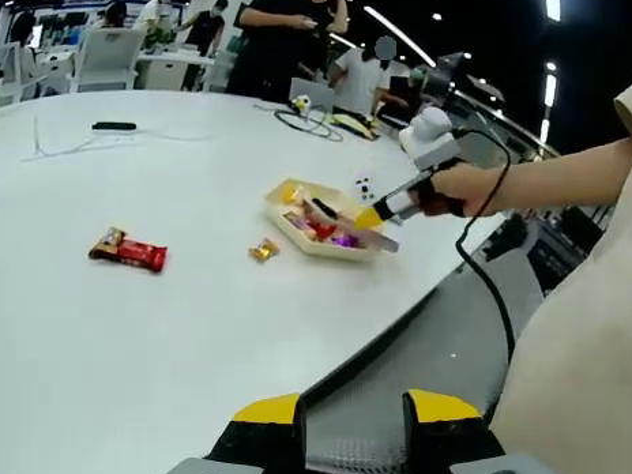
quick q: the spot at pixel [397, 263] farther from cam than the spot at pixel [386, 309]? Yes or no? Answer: Yes.
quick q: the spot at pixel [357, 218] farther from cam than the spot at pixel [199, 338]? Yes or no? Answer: Yes.
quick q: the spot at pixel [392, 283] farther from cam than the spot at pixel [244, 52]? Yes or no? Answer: No.
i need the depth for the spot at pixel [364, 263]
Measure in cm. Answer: 44.8 centimetres.
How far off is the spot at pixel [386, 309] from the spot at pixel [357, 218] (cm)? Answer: 13.4 centimetres.
